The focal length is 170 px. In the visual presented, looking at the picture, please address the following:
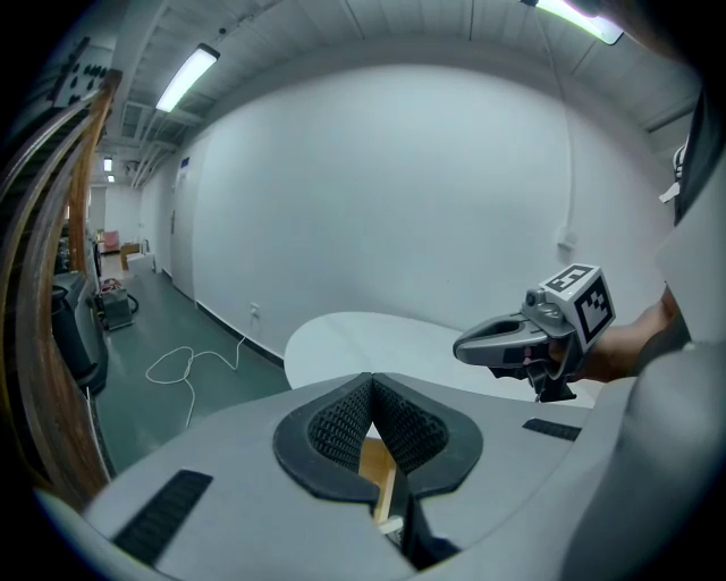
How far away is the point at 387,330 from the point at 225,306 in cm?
156.3

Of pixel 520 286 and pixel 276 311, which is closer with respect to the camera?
pixel 520 286

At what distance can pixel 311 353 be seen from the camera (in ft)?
1.423

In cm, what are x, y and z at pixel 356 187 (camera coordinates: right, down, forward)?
(-5.3, -50.4, 77.9)

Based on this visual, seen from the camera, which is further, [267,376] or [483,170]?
[267,376]

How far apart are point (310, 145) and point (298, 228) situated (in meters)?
0.504

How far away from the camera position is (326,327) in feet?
1.884

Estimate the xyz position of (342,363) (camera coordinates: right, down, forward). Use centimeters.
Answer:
(-6.7, 19.6, 42.5)

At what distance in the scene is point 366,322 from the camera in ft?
2.223

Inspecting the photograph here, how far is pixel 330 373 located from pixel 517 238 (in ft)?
2.954

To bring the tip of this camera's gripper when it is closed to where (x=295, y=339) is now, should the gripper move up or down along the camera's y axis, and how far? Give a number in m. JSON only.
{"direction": "down", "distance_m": 0.096}

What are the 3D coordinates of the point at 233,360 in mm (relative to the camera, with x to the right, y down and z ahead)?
(-1074, 570, 1108)

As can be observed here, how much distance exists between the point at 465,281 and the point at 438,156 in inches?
23.43

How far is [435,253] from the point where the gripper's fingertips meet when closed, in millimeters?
727

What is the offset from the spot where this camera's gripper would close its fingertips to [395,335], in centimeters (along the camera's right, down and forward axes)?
(9.6, 12.0, 51.4)

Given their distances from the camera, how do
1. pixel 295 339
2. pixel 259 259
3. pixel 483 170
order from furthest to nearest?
pixel 259 259
pixel 483 170
pixel 295 339

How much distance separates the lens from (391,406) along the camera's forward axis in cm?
8.5

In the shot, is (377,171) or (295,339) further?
(377,171)

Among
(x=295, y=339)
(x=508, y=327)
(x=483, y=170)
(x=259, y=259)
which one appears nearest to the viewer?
(x=508, y=327)

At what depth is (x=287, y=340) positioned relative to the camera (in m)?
1.133

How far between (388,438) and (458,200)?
844mm

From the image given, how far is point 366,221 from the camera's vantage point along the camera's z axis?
79.9cm

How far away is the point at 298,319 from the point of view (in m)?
1.052

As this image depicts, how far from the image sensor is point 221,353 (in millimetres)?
1123

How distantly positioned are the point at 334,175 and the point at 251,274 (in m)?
0.895

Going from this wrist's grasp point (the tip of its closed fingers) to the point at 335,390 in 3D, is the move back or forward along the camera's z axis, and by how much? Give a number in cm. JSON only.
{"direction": "back", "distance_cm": 2.6}

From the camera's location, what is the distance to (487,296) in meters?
0.701
